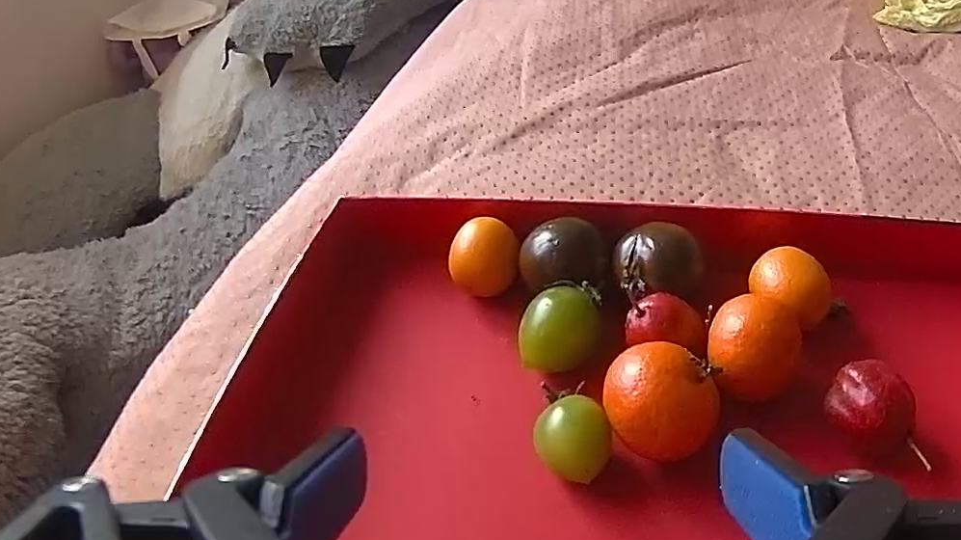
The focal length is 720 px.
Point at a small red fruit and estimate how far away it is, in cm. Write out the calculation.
Position in the image: (658, 319)
Opposite edges: (627, 316), (706, 328)
Span in the image = sqrt((706 - 627)**2 + (328 - 316)**2) = 80 px
Physical span ~ 2.9 cm
Distance = focal length * physical span / span in the image = 720 * 2.9 / 80 = 26.1 cm
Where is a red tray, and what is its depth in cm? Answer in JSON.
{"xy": [466, 537], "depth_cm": 22.7}
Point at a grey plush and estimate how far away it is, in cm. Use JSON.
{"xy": [75, 184], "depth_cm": 79.4}
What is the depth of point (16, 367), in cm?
51.0
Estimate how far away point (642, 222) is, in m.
0.302
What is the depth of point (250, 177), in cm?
76.3
